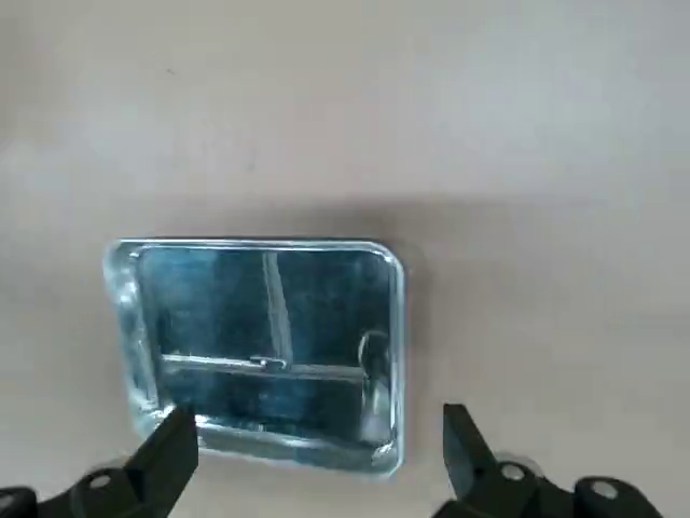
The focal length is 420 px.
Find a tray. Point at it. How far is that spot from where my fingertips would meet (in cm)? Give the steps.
Where the fingertips would meet: pixel (323, 407), depth ≈ 15.6 cm
Tray: pixel (258, 350), depth ≈ 37.8 cm
Ahead = object depth - fingertip depth = 37.8 - 15.6 = 22.2 cm
Right of the fingertips ≈ -7.1 cm
Down from the fingertips ≈ 2.6 cm
Straight-line distance = sqrt(ahead^2 + right^2 + down^2) = sqrt(22.2^2 + (-7.1)^2 + 2.6^2) = 23.5 cm
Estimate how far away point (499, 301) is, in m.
0.32
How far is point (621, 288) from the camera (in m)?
0.30
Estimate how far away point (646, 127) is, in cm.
26.9
